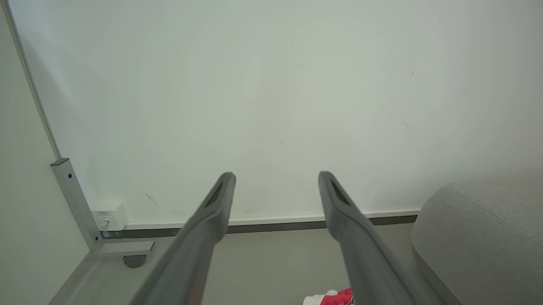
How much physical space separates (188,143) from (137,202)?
0.305 m

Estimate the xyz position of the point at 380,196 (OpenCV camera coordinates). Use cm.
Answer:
(42.9, 13.7, 81.2)

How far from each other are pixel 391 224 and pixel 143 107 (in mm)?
1020

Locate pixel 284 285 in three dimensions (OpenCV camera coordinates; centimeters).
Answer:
(4.0, 37.9, 62.5)

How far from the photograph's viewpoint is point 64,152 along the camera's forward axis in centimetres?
63.6

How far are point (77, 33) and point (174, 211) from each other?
1.967ft

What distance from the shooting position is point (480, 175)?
2.681ft

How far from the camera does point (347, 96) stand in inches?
25.41

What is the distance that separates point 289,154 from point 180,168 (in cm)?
37.0

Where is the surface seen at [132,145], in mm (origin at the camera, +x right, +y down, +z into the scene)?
(-444, -51, 647)

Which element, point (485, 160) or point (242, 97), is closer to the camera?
point (242, 97)

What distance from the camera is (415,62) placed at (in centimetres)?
62.0

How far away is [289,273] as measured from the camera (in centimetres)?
66.2

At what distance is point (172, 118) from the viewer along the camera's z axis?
626 millimetres

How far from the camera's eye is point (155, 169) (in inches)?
26.95

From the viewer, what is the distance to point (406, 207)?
2.785 feet

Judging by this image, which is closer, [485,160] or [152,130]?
[152,130]

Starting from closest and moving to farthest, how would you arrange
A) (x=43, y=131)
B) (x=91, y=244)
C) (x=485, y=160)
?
(x=43, y=131) → (x=91, y=244) → (x=485, y=160)

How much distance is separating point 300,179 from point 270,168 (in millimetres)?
122

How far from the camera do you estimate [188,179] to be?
2.331 feet

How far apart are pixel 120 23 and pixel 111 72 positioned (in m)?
0.131

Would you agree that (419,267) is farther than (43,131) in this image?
Yes

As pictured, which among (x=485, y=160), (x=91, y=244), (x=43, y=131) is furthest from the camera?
(x=485, y=160)
